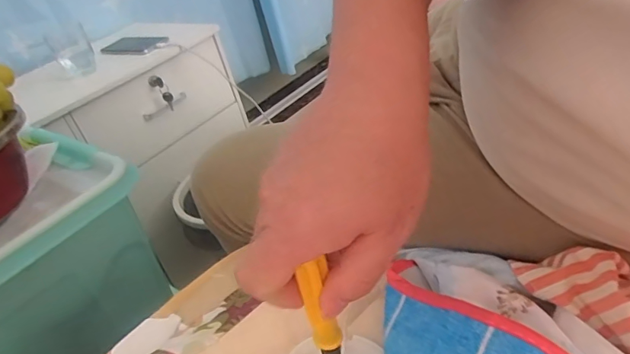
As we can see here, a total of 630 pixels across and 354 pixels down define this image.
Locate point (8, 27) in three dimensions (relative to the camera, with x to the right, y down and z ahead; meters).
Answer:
(-0.625, -0.306, 0.925)

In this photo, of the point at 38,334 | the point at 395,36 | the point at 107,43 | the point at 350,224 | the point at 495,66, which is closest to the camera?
the point at 350,224

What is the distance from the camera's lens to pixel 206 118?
94.9 cm

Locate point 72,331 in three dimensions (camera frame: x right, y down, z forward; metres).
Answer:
(-0.266, 0.170, 0.500)

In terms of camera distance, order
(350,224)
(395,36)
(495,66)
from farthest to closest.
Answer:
(495,66)
(395,36)
(350,224)

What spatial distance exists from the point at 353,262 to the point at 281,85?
1.60 m

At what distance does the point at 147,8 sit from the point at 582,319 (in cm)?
113.1

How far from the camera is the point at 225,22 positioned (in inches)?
52.93

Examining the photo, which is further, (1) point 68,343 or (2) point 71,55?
(2) point 71,55

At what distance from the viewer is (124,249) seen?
0.52 meters

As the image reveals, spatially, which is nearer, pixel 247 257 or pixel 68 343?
pixel 247 257

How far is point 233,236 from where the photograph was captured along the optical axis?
50.4 cm

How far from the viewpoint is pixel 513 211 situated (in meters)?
0.37

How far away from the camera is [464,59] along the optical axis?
0.38 meters

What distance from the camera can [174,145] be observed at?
3.029 ft

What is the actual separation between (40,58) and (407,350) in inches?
36.70

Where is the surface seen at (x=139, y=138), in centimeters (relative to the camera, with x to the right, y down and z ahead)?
(-33.3, -7.4, 86.3)

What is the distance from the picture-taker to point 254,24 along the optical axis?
1.41 meters

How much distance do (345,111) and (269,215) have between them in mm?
63

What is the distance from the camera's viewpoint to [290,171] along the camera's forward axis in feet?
0.74

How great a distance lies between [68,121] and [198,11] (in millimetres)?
660

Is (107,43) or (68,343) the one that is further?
(107,43)

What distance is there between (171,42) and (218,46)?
8.9 centimetres
